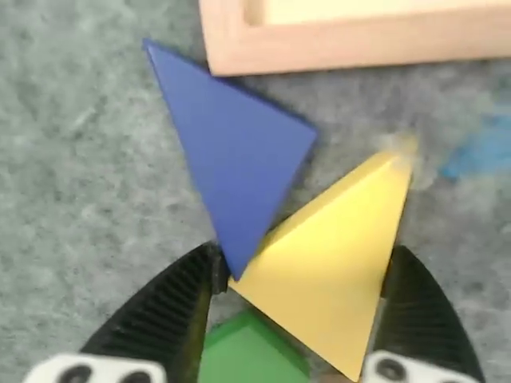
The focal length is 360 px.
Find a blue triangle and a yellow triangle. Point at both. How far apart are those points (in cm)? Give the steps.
Blue triangle: at (245, 148), depth ≈ 9.3 cm
Yellow triangle: at (314, 277), depth ≈ 10.9 cm
Gap in the image plane ≈ 4.3 cm
Depth gap = 10.9 − 9.3 = 1.6 cm
Distance = √(gap in the image plane² + depth gap²) = √(4.3² + 1.6²) = 4.6 cm
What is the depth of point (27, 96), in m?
0.100
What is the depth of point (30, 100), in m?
0.100
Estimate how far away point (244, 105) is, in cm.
8.9
